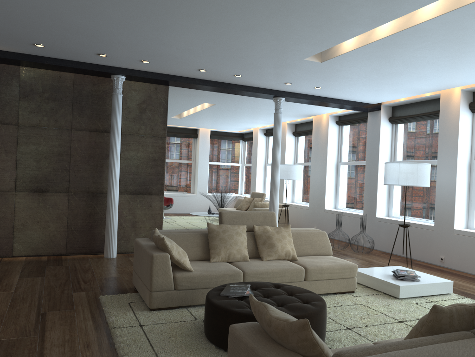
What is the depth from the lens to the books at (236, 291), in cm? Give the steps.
Opposite edges: (221, 292), (252, 292)
True size across the view ≈ 27.8 cm
Size in pixels = 252 − 221 = 31 px
Focal length ≈ 410 px
Depth = focal length × true size / size in pixels = 410 × 27.8 / 31 = 367.7 cm
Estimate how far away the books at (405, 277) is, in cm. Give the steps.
Opposite edges: (393, 275), (418, 280)
True size across the view ≈ 33.6 cm
Size in pixels = √((418 − 393)² + (280 − 275)²) = 25 px
Depth = focal length × true size / size in pixels = 410 × 33.6 / 25 = 551.0 cm
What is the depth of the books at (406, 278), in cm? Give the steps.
Opposite edges: (394, 276), (416, 279)
True size across the view ≈ 28.7 cm
Size in pixels = √((416 − 394)² + (279 − 276)²) = 22 px
Depth = focal length × true size / size in pixels = 410 × 28.7 / 22 = 534.9 cm
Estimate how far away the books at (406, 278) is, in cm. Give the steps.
Opposite edges: (393, 275), (420, 280)
True size across the view ≈ 35.4 cm
Size in pixels = √((420 − 393)² + (280 − 275)²) = 27 px
Depth = focal length × true size / size in pixels = 410 × 35.4 / 27 = 537.6 cm
